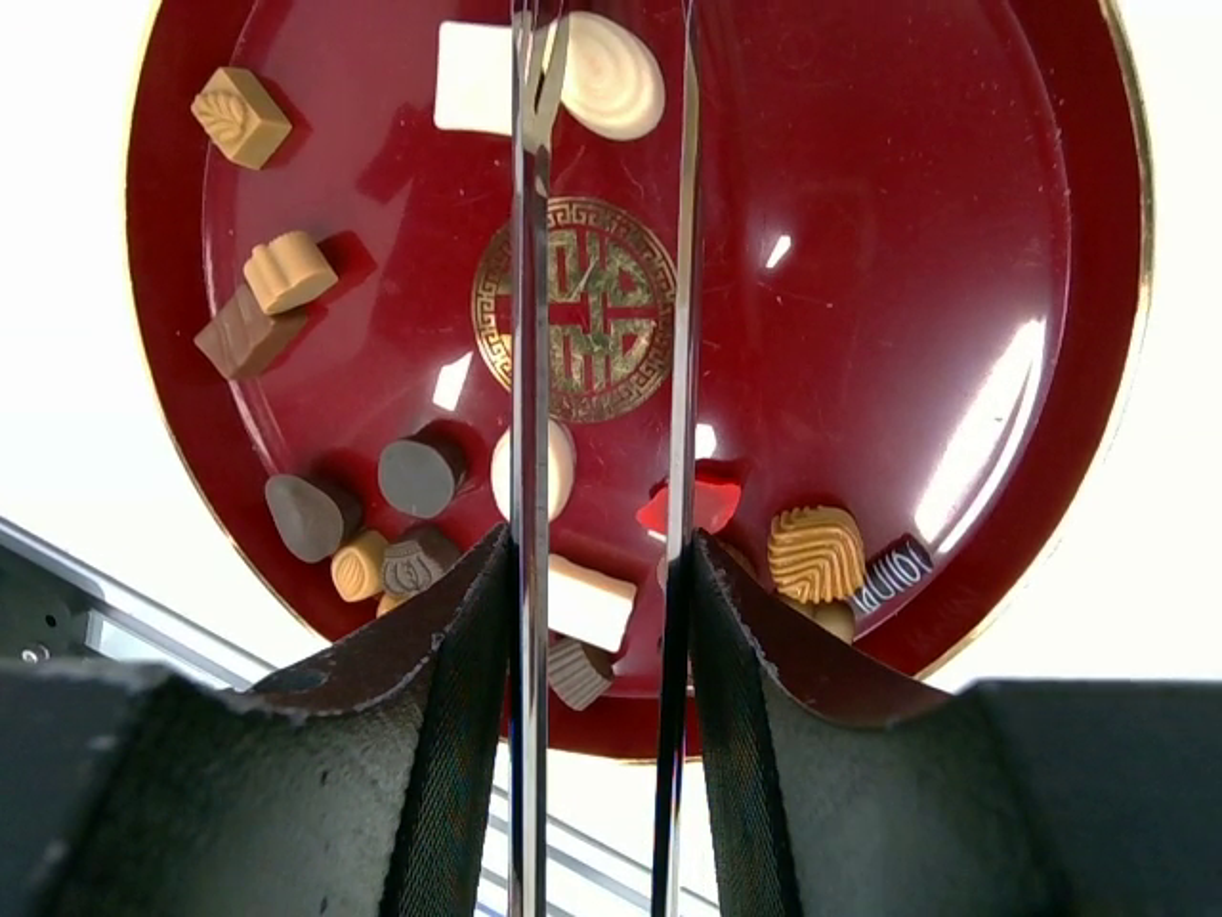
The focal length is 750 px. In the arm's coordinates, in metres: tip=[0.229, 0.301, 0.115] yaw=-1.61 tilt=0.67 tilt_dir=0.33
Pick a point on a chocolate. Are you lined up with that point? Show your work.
Chocolate: at (243, 339)
Spot straight below the gripper: (687, 441)
Offset right in the image: about -0.149 m
Offset up in the image: about 0.029 m
Image right, in the arm's axes = (cos(yaw), sin(yaw)) = (cos(-1.61), sin(-1.61)) = (-0.039, -0.999)
Image up, in the arm's axes = (-sin(yaw), cos(yaw)) = (0.999, -0.039)
Move = offset right * image right + offset up * image up = -0.149 * (-0.039, -0.999) + 0.029 * (0.999, -0.039) = (0.035, 0.148) m
Target = tip + move = (0.229, 0.301) + (0.035, 0.148) = (0.264, 0.449) m
Distance to move = sqrt(0.035^2 + 0.148^2) = 0.152 m
Lined up (within 0.02 m)? 0.152 >= 0.02, so no
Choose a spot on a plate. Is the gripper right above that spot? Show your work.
Plate: at (927, 247)
Spot straight below the gripper: (687, 441)
Offset right in the image: about 0.065 m
Offset up in the image: about 0.061 m
Image right, in the arm's axes = (cos(yaw), sin(yaw)) = (cos(-1.61), sin(-1.61)) = (-0.039, -0.999)
Image up, in the arm's axes = (-sin(yaw), cos(yaw)) = (0.999, -0.039)
Move = offset right * image right + offset up * image up = 0.065 * (-0.039, -0.999) + 0.061 * (0.999, -0.039) = (0.058, -0.067) m
Target = tip + move = (0.229, 0.301) + (0.058, -0.067) = (0.287, 0.234) m
Distance to move = sqrt(0.058^2 + (-0.067)^2) = 0.089 m
Lined up (within 0.02 m)? 0.089 >= 0.02, so no
